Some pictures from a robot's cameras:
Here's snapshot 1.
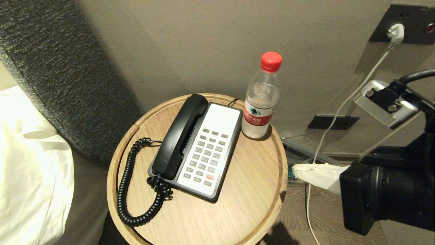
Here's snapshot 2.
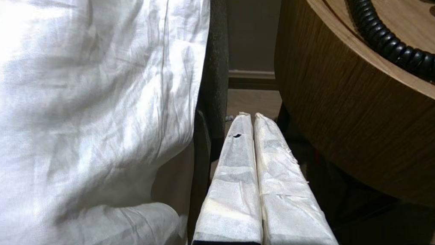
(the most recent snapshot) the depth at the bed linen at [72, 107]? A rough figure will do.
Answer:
Maybe 17 centimetres.
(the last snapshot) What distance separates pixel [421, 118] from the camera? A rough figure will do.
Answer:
Close to 20 centimetres.
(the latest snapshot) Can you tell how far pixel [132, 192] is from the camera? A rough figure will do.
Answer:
Pixel [132, 192] sits about 21 centimetres away.
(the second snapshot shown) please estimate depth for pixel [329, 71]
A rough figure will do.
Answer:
Around 25 centimetres.
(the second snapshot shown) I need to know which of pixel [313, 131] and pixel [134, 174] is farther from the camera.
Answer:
Probably pixel [313, 131].
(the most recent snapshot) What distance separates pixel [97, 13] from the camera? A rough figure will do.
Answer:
About 19 centimetres.
